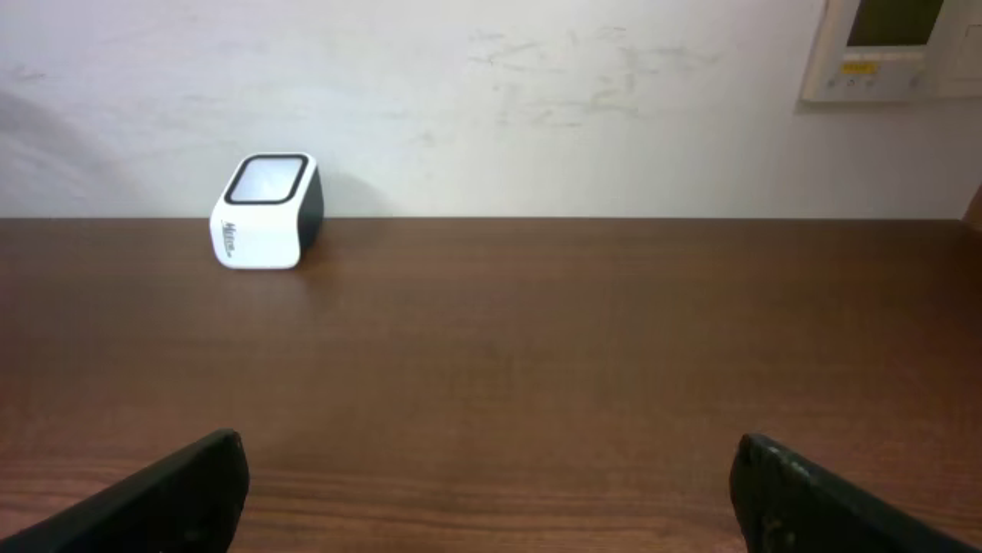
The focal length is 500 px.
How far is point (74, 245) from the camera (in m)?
0.58
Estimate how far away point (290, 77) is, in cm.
55.9
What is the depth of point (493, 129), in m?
0.58
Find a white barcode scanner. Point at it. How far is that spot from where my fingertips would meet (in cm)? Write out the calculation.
Where the fingertips would meet: at (485, 457), depth ≈ 9.5 cm
White barcode scanner: at (267, 215), depth ≈ 49.4 cm
Ahead = object depth - fingertip depth = 49.4 - 9.5 = 39.9 cm
Right of the fingertips ≈ -21.8 cm
Down from the fingertips ≈ -9.3 cm
Total distance = sqrt(ahead^2 + right^2 + down^2) = sqrt(39.9^2 + (-21.8)^2 + (-9.3)^2) = 46.4 cm
